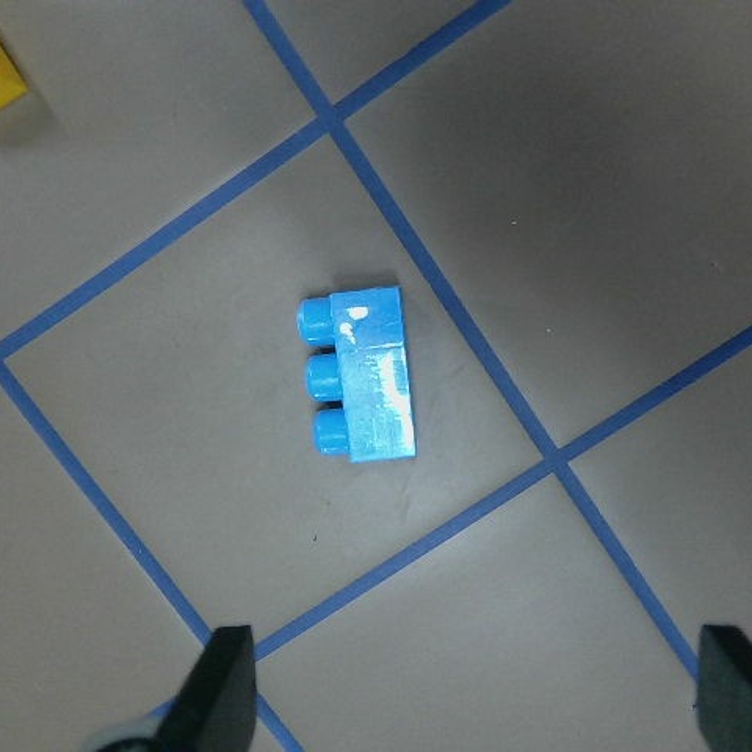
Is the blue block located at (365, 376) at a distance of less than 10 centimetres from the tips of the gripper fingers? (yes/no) No
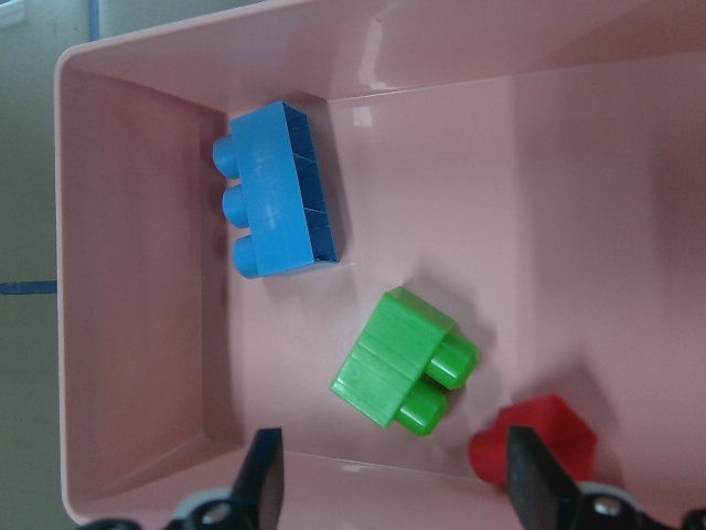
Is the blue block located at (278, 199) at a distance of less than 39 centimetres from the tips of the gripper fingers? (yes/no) Yes
